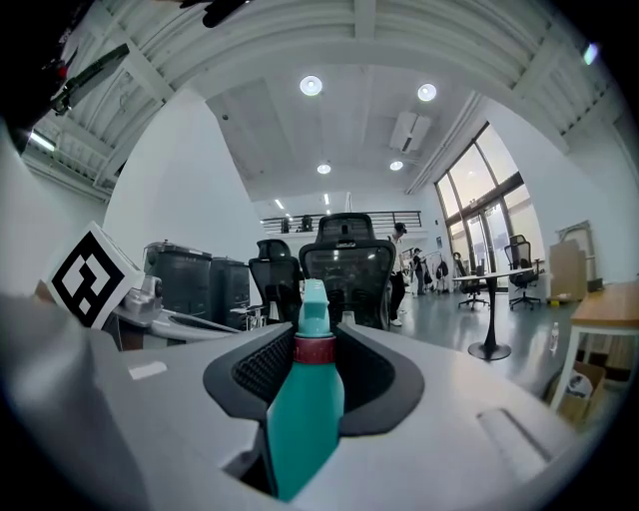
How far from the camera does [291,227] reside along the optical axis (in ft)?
22.227

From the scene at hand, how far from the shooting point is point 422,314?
8.275 ft

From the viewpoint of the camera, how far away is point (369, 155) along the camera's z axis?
15.910 feet

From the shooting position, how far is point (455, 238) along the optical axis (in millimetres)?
4156

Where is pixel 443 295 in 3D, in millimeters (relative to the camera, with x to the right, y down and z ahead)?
(3865, 1364, 3785)

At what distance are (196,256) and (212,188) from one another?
161.1 centimetres

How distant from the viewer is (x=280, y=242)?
116.6 centimetres

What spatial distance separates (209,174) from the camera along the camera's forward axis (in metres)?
1.955

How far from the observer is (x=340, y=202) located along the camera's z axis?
21.489 feet

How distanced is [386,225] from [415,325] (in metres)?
4.524

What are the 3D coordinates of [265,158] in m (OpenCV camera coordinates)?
(-2.110, -3.678, 5.158)

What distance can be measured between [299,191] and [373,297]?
20.741ft

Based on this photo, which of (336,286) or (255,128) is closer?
(336,286)

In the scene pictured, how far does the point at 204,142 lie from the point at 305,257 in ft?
8.681

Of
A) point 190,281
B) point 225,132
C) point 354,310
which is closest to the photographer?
point 354,310

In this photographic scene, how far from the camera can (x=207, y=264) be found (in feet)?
4.093

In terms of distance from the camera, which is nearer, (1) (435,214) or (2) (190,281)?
(2) (190,281)

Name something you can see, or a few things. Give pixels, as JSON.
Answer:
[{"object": "collar", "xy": [315, 349]}]
